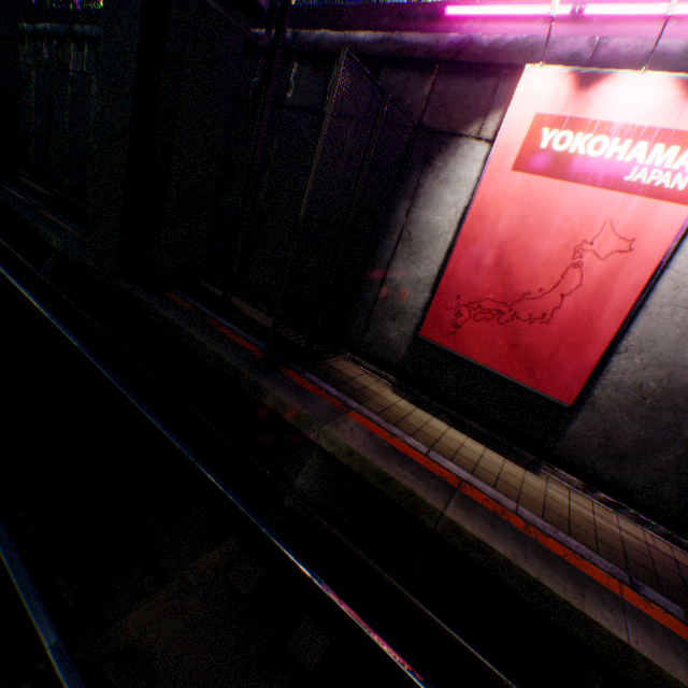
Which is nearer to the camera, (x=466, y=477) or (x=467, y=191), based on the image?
(x=466, y=477)

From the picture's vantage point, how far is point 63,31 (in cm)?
1323

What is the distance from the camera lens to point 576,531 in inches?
186

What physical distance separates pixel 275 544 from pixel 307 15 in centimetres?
1076

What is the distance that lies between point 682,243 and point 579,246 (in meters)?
1.37

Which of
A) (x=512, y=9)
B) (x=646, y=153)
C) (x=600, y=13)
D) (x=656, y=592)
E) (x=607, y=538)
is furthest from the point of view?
(x=512, y=9)

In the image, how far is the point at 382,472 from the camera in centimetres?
473

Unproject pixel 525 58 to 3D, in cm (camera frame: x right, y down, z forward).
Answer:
(284, -448, 540)

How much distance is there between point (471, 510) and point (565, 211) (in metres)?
4.39

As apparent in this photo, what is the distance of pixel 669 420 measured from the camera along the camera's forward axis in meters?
5.13

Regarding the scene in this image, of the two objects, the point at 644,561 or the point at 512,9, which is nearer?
the point at 644,561

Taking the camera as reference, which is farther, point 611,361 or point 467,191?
point 467,191

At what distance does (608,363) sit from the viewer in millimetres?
5441

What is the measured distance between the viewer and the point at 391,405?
648 centimetres

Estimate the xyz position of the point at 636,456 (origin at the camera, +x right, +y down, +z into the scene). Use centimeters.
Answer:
(460, 176, 540)

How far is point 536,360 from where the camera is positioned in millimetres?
5398

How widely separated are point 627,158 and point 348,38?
18.9 ft

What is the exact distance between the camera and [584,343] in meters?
5.04

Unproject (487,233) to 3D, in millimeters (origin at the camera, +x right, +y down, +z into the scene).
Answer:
(2322, -1783, 5566)

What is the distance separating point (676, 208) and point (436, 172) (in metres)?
3.61

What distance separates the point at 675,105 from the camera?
4242 millimetres

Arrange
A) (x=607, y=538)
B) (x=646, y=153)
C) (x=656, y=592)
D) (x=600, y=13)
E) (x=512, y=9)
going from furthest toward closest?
(x=512, y=9) → (x=600, y=13) → (x=607, y=538) → (x=646, y=153) → (x=656, y=592)

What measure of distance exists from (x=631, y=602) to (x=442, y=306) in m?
4.47
